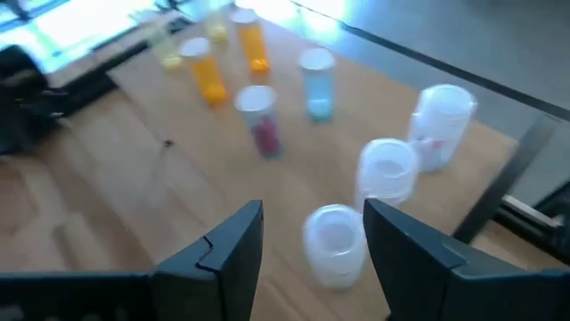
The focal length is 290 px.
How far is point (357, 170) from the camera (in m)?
0.233
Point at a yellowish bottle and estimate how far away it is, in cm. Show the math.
Location: (197, 48)
Edge pixels: (190, 39), (222, 102)
Size in pixels = sqrt((222 - 190)**2 + (102 - 39)**2) = 71 px
Real size ~ 6.5 cm
Depth = focal length * real size / size in pixels = 290 * 6.5 / 71 = 26.5 cm
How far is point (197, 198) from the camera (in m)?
0.407
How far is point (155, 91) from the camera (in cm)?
32.2
